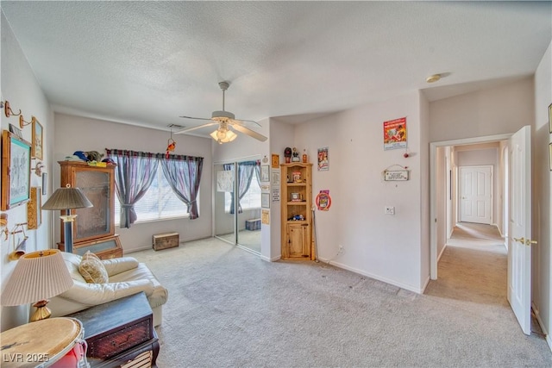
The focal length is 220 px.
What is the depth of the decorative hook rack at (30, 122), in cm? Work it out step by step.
Opposite edges: (18, 121), (37, 121)
True size ≈ 16.1 cm
Size in the image = 37 - 18 = 19 px
Distance from the camera = focal length · true size / size in the image = 220 · 16.1 / 19 = 186.4 cm
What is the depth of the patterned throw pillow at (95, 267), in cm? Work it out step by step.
Opposite edges: (89, 250), (89, 283)
True size ≈ 31.6 cm
Size in the image = 283 - 250 = 33 px
Distance from the camera = focal length · true size / size in the image = 220 · 31.6 / 33 = 210.7 cm
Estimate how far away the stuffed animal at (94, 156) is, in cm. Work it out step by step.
Opposite edges: (85, 154), (103, 154)
True size ≈ 29.2 cm
Size in the image = 103 - 85 = 18 px
Distance from the camera = focal length · true size / size in the image = 220 · 29.2 / 18 = 356.9 cm
